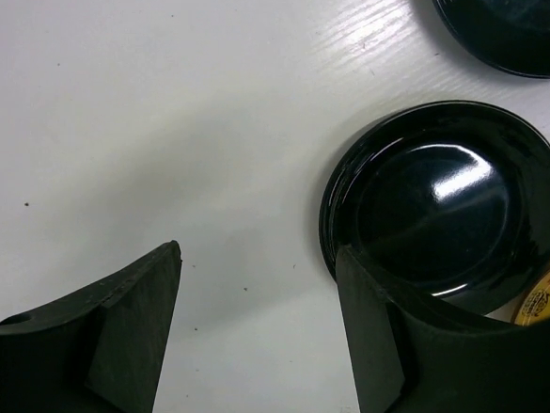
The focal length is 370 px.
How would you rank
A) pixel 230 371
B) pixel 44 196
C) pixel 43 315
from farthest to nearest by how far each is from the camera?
pixel 230 371 > pixel 44 196 > pixel 43 315

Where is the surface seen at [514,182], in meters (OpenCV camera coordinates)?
(0.150, -0.015, 0.229)

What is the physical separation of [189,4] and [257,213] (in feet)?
0.44

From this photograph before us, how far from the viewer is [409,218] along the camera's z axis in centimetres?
24.3

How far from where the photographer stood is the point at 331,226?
0.24 metres

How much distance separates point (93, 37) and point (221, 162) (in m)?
0.11

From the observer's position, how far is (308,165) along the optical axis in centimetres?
24.0

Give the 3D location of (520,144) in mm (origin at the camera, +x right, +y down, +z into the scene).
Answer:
(145, -37, 216)

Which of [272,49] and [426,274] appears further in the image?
[426,274]

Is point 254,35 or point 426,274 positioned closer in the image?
point 254,35

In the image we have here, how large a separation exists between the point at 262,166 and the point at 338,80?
2.81 inches

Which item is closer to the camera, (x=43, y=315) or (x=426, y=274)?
(x=43, y=315)

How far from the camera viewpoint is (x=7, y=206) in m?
0.26

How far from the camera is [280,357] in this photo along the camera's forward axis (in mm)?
289

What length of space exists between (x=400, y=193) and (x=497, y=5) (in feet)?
0.38

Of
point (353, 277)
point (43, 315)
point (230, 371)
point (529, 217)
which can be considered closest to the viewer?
point (43, 315)

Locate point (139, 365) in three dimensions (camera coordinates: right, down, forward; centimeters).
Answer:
(-3.8, 4.5, 10.3)

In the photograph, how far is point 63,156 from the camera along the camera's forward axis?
0.25 meters

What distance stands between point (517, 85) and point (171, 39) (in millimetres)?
209

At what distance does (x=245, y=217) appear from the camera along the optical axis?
0.25m

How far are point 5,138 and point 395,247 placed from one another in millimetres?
273

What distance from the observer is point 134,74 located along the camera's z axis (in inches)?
8.97

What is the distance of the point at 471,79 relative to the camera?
21.9 centimetres
